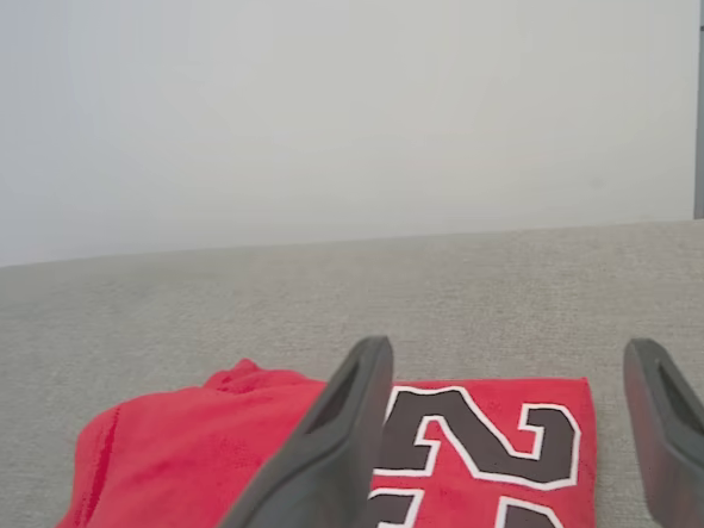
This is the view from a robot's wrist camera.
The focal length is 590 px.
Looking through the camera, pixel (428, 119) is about 625 mm away.
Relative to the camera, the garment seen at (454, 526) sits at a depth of 197 mm.
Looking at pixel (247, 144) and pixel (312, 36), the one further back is pixel (247, 144).
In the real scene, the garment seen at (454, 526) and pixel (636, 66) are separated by 480 mm, point to point.
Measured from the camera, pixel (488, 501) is 200 mm away.
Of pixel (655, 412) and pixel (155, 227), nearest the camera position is pixel (655, 412).
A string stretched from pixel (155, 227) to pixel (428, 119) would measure 405 mm.
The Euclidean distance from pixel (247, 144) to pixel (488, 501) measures 590 mm.
